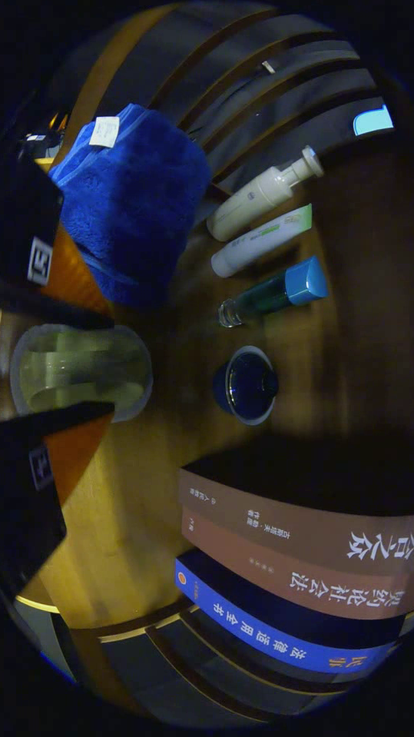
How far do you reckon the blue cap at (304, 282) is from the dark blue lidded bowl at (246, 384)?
Roughly 106 mm in a straight line.
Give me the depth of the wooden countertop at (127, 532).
Roughly 174 mm from the viewpoint.
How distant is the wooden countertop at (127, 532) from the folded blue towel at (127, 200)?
Somewhere around 270 mm.
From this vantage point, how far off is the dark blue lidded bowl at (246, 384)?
Estimated at 220 mm.
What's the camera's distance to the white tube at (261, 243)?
Around 229 mm.
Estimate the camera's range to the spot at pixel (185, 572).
I'd estimate 179 mm.
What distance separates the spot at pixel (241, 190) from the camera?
Estimated at 236 mm.
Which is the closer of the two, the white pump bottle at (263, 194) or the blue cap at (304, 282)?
The blue cap.
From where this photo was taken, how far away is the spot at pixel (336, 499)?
Somewhere near 113 mm.
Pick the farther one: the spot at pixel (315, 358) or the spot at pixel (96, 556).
Looks like the spot at pixel (315, 358).
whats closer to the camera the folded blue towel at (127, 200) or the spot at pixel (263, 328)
The folded blue towel at (127, 200) is in front.
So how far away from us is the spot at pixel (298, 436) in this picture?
286 mm from the camera.
